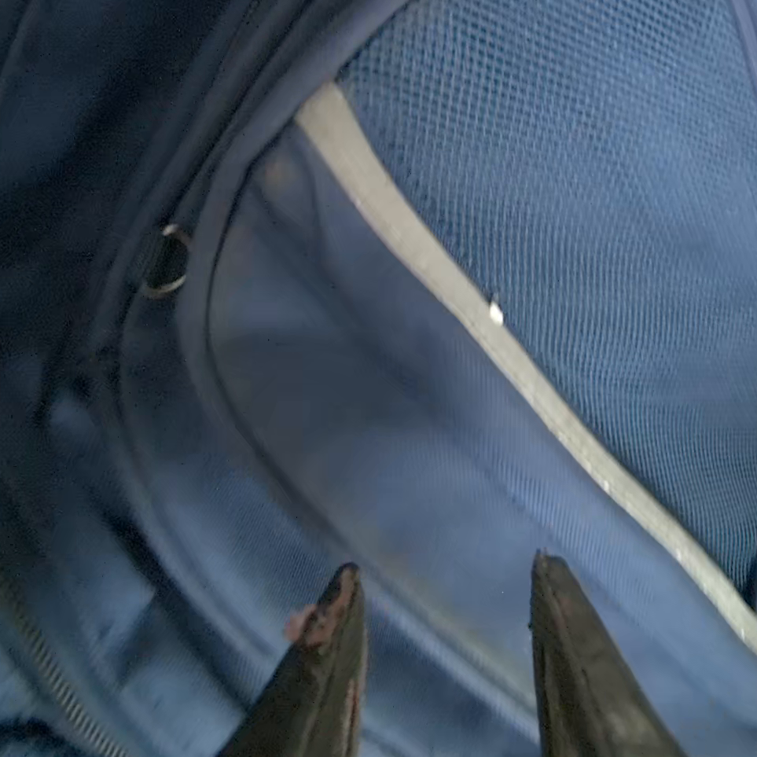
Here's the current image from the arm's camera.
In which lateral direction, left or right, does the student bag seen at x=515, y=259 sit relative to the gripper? right
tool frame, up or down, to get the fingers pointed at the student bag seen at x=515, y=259 up
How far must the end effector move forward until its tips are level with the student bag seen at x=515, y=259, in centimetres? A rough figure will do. 4
